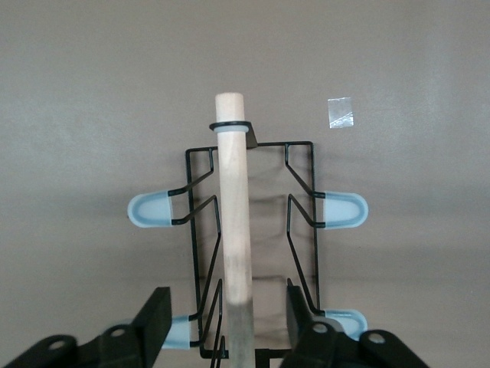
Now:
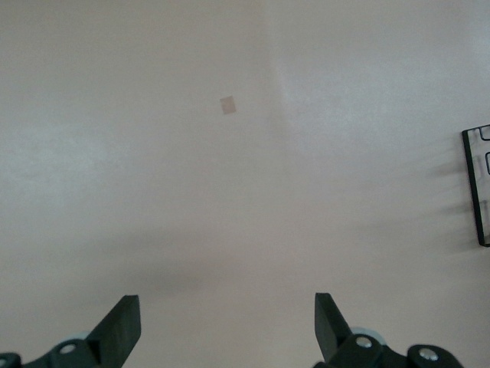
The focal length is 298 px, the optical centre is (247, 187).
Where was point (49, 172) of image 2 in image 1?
[22, 180]
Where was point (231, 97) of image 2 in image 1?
[350, 101]
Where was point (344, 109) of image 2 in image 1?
out of view
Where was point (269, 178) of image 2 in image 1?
[390, 252]
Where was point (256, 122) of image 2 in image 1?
[387, 151]
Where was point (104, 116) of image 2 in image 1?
[124, 101]
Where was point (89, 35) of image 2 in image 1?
out of view
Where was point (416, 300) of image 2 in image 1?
out of view
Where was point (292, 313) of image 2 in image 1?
out of view
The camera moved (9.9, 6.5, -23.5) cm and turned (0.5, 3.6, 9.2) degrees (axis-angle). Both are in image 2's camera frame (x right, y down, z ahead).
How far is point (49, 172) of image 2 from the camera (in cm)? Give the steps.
In image 1: (22, 180)
Lens distortion: small
Without the rotation = (22, 180) rotated by (-0.5, -3.6, -9.2) degrees = (-7, 222)
Shift in x = -7 - 49 = -56 px
Pixels from centre = -7 - 247 = -254 px
Depth = (focal length × move right - pixels from centre × move ahead) / shift = (298 × 9.9 - (-254) × (-23.5)) / (-56) = (2950.2 - 5969) / (-56) = -3018.8 / (-56) = 53.9 cm
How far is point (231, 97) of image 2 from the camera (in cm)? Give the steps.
In image 1: (350, 101)
Lens distortion: small
Without the rotation = (350, 101) rotated by (-0.5, -3.6, -9.2) degrees = (315, 92)
Shift in x = 315 - 231 = 84 px
Pixels from centre = 315 - 247 = 68 px
Depth = (focal length × move right - pixels from centre × move ahead) / shift = (298 × 9.9 - 68 × (-23.5)) / 84 = (2950.2 - (-1598)) / 84 = 4548.2 / 84 = 54.1 cm
